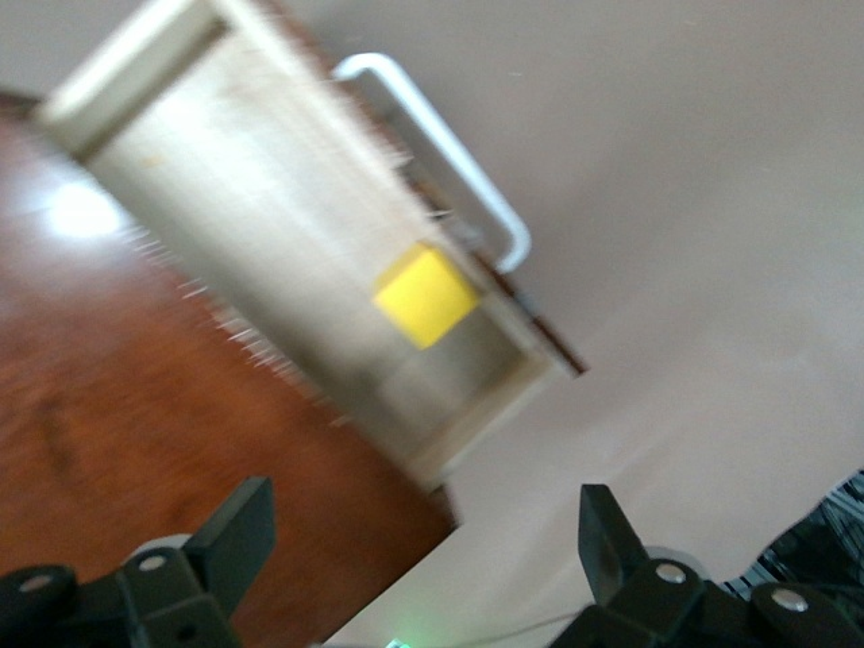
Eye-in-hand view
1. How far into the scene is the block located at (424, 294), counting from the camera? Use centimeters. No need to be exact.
35 centimeters.
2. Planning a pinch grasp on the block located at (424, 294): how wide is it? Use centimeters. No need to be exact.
5 centimeters.
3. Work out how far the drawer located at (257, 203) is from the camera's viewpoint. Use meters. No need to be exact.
0.35 meters.
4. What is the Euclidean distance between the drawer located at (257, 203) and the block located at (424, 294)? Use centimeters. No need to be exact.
13 centimeters.
